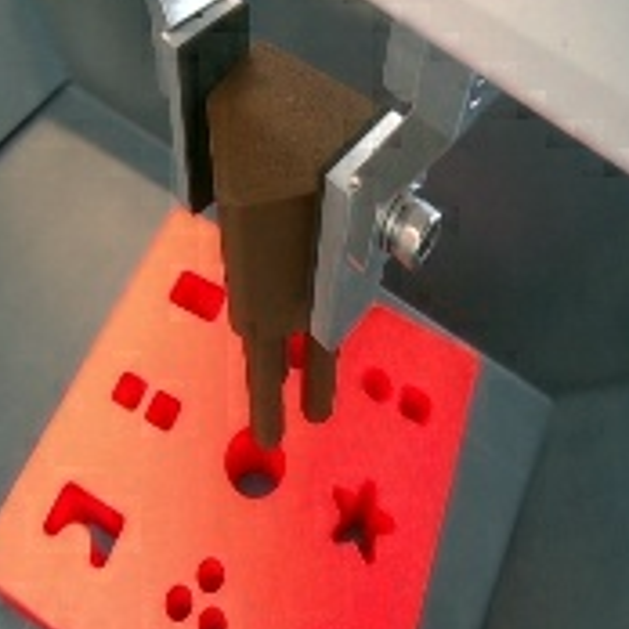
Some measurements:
In this image, point (x=399, y=601) is behind point (x=522, y=52) by roughly 24 cm.
The distance of point (x=258, y=489) from point (x=377, y=384) is about 9 cm.
The straight-line distance between point (x=160, y=160) and point (x=399, y=601) is 35 cm.
The actual distance between point (x=522, y=52) and point (x=565, y=280) is close to 34 cm.
